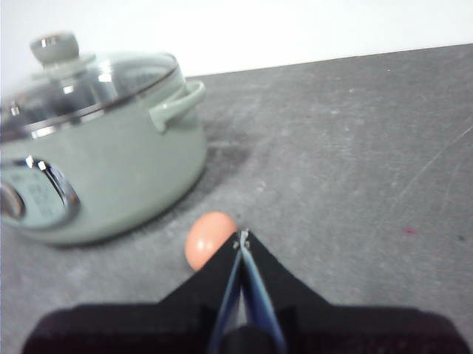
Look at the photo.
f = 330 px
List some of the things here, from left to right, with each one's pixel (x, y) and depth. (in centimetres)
green electric cooking pot: [94, 147]; 29.3 cm
brown egg: [208, 234]; 28.0 cm

